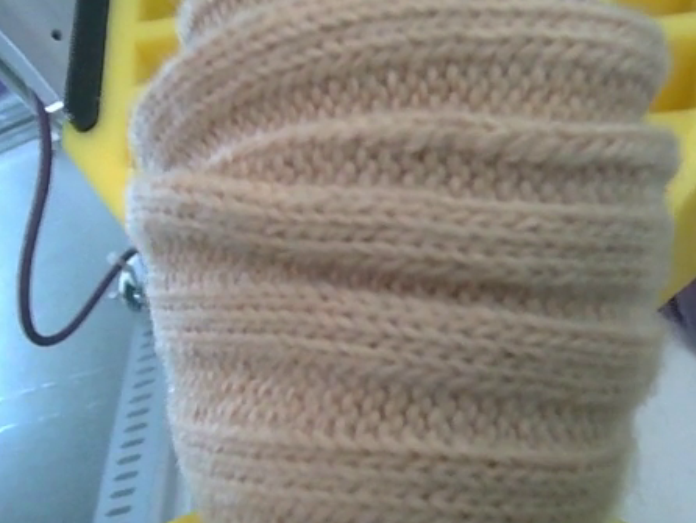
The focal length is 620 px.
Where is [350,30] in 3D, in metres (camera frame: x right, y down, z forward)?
(0.000, -0.018, 0.049)

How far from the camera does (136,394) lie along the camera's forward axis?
0.428 metres

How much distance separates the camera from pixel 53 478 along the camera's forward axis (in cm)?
41.4

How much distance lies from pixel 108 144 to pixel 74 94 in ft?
0.038

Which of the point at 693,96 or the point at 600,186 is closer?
the point at 600,186

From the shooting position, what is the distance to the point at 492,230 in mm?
45

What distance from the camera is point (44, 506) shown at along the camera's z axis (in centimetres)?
40.2

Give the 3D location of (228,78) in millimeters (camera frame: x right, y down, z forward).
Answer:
(-10, -16, 54)

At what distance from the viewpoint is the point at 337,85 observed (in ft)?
0.164

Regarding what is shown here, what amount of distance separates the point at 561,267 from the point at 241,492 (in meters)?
0.031

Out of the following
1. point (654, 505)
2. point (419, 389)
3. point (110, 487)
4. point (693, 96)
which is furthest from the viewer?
point (110, 487)

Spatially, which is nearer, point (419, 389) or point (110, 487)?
point (419, 389)

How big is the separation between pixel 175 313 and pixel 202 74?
0.069ft

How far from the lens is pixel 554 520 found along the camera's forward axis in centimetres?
4.7

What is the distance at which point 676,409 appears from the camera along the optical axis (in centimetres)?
27.0

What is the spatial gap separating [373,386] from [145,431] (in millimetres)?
392

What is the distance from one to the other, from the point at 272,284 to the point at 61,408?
0.461m

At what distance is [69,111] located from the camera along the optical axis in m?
0.094

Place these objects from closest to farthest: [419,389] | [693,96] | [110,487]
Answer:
[419,389], [693,96], [110,487]

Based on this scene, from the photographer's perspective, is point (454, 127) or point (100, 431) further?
point (100, 431)

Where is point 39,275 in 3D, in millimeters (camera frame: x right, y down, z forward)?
(-277, 13, 573)

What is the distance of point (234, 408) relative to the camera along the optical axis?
2.02 inches
